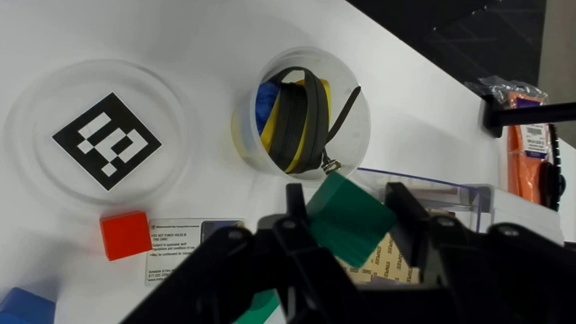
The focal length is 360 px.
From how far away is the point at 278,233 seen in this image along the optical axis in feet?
0.398

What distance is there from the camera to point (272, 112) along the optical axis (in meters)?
0.297

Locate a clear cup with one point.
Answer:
[246, 142]

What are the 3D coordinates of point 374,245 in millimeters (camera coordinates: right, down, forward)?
(36, 35, 150)

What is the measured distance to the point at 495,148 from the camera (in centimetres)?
55.4

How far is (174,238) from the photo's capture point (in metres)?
0.299

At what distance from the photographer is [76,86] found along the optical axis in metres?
0.269

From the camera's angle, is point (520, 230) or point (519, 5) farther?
point (519, 5)

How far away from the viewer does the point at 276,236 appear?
0.394 ft

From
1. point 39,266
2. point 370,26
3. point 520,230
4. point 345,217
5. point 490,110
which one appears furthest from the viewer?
point 490,110

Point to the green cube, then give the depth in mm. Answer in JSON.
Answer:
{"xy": [352, 221], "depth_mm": 150}

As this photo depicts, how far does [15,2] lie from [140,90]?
100mm

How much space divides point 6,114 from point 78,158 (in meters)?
0.053

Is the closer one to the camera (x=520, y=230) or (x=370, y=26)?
(x=520, y=230)

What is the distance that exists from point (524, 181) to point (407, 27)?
33.28 inches

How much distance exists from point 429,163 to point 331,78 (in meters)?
0.225

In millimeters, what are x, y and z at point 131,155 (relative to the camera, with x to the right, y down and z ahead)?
(-124, -5, 284)

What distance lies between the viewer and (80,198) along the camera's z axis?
0.265 m

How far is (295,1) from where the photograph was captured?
0.380 meters
